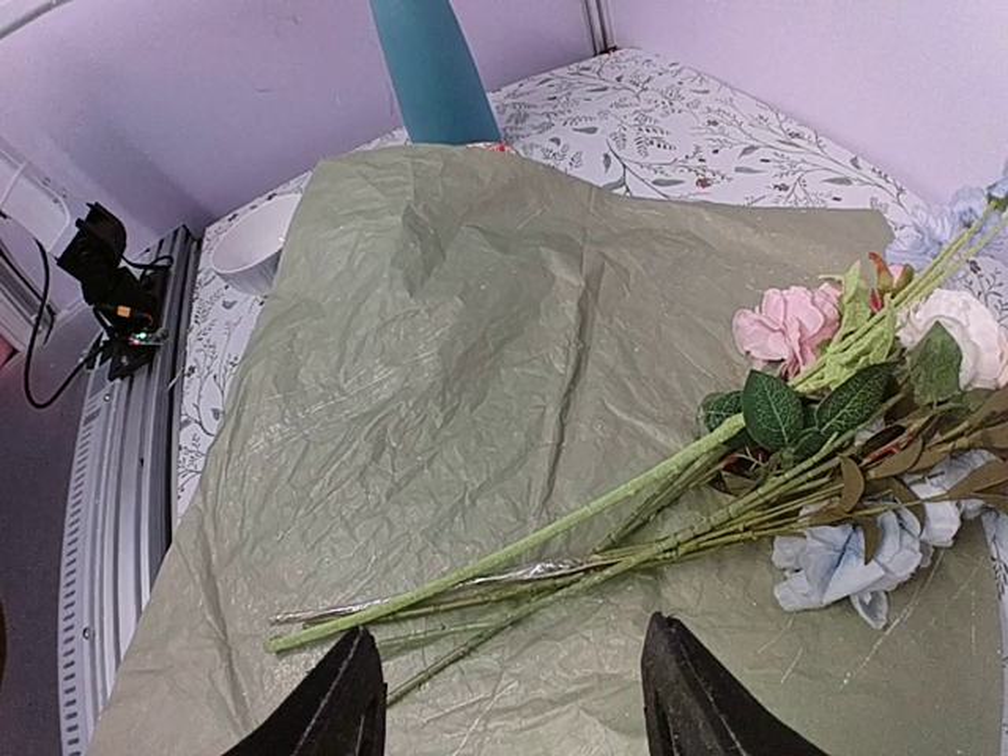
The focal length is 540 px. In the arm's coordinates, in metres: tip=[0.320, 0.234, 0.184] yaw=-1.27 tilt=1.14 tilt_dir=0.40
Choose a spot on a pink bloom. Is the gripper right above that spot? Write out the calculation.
Pink bloom: pixel (796, 318)
Going straight down, the gripper lands at: (590, 705)
Gap right in the picture ~ 0.135 m
Gap up in the picture ~ 0.166 m
Picture right, in the arm's axes = (cos(yaw), sin(yaw)) = (cos(-1.27), sin(-1.27)) = (0.296, -0.955)
Picture up, in the arm's axes = (-sin(yaw), cos(yaw)) = (0.955, 0.296)
Move = gap right * picture right + gap up * picture up = 0.135 * (0.296, -0.955) + 0.166 * (0.955, 0.296) = (0.198, -0.080) m
Target = tip + move = (0.320, 0.234) + (0.198, -0.080) = (0.518, 0.154) m
Distance to move = sqrt(0.198**2 + (-0.080)**2) = 0.214 m
Lined up (within 0.02 m)? 0.214 >= 0.02, so no
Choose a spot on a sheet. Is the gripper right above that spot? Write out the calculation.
Sheet: pixel (492, 334)
Going straight down, the gripper lands at: (590, 705)
Gap right in the picture ~ -0.042 m
Gap up in the picture ~ 0.231 m
Picture right, in the arm's axes = (cos(yaw), sin(yaw)) = (cos(-1.27), sin(-1.27)) = (0.296, -0.955)
Picture up, in the arm's axes = (-sin(yaw), cos(yaw)) = (0.955, 0.296)
Move = gap right * picture right + gap up * picture up = -0.042 * (0.296, -0.955) + 0.231 * (0.955, 0.296) = (0.208, 0.108) m
Target = tip + move = (0.320, 0.234) + (0.208, 0.108) = (0.528, 0.342) m
Distance to move = sqrt(0.208**2 + 0.108**2) = 0.234 m
Lined up (within 0.02 m)? 0.234 >= 0.02, so no
